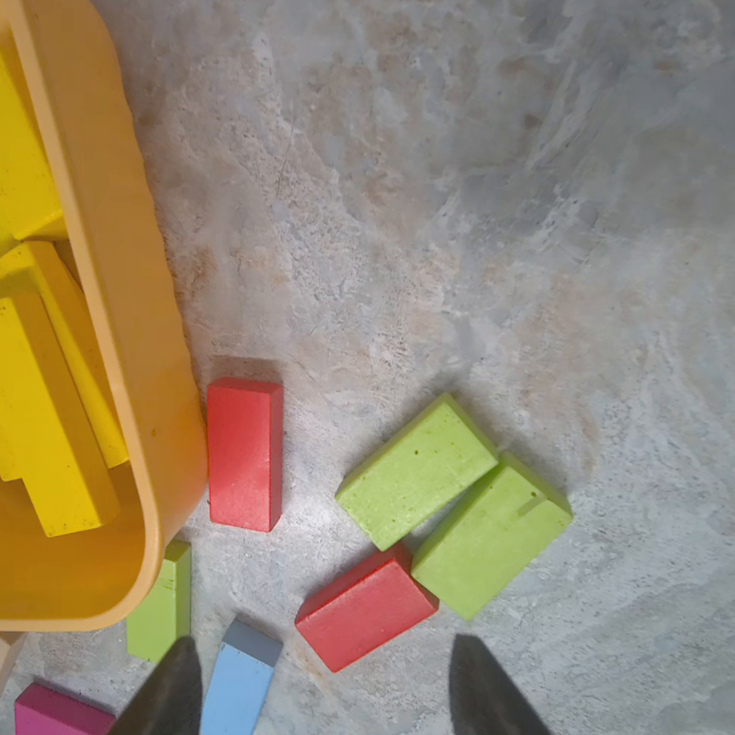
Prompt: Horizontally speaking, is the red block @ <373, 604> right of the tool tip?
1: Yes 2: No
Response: 1

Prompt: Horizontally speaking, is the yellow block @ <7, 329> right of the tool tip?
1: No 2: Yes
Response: 1

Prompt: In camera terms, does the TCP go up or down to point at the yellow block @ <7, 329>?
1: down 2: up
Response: 2

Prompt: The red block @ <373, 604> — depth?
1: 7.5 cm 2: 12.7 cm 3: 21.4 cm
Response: 3

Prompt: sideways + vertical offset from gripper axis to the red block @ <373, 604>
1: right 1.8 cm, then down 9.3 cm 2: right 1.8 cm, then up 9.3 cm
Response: 1

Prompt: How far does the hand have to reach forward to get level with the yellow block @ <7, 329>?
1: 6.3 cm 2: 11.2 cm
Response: 2

